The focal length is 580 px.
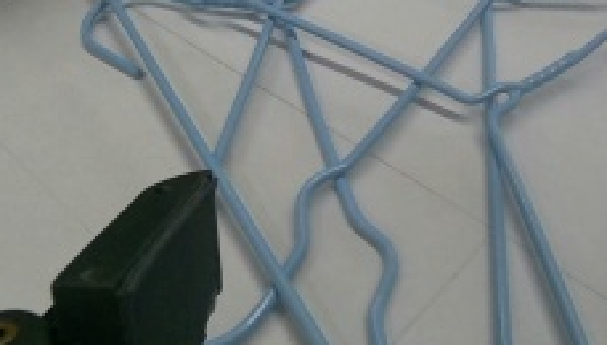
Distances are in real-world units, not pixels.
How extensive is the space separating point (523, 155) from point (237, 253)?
11.2 centimetres

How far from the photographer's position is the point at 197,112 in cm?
24.8

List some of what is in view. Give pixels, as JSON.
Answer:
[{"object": "hangers", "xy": [388, 88]}]

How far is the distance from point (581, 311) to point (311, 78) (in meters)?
0.14

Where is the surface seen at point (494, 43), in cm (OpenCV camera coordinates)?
(8.8, -5.9, 25.8)

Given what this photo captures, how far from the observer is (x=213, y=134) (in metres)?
0.24

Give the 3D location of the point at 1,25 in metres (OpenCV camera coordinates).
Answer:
(-0.149, -0.073, 0.303)

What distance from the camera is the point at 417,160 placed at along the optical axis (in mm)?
218

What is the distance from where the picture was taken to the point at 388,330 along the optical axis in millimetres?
175

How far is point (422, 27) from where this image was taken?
272 mm

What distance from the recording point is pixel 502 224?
194mm

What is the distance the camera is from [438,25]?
0.27 metres

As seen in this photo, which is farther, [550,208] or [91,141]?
[91,141]

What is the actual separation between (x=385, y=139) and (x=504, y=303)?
8.1 cm

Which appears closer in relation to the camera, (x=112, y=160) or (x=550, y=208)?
(x=550, y=208)

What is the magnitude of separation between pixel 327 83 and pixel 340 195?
6.3cm

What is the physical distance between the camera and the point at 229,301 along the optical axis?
18.8 centimetres

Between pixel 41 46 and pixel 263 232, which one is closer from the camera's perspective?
pixel 263 232
